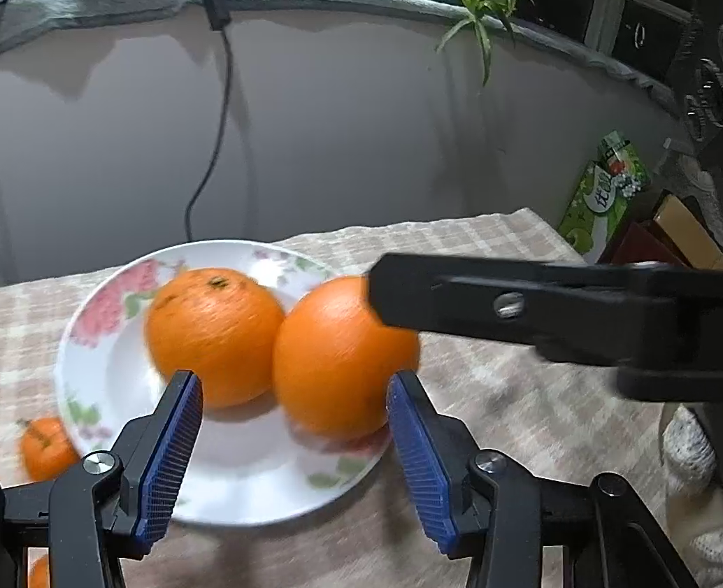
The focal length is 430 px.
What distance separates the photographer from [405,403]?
0.356ft

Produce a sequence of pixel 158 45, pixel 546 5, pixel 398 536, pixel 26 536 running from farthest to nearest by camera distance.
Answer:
1. pixel 546 5
2. pixel 158 45
3. pixel 398 536
4. pixel 26 536

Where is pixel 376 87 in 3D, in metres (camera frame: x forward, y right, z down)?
(0.440, 0.022, -0.227)

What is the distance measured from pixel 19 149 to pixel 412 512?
43.2 cm

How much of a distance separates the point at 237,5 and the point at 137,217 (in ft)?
0.795

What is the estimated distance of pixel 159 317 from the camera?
183 mm

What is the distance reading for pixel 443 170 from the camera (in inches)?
22.61

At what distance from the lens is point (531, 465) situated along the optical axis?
0.743 ft

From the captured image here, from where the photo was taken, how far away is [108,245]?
41.2 cm

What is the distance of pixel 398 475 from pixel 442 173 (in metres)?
0.458

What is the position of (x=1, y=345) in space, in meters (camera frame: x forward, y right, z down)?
(0.197, -0.220, 0.037)

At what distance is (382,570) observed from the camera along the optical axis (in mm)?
171

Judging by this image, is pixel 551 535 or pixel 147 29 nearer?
pixel 551 535

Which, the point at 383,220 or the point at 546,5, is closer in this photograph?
the point at 383,220

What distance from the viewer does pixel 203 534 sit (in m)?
0.166

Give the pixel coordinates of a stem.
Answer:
(25, 424)

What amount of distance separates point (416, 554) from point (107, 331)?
7.78 inches

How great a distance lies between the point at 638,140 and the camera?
2.588ft
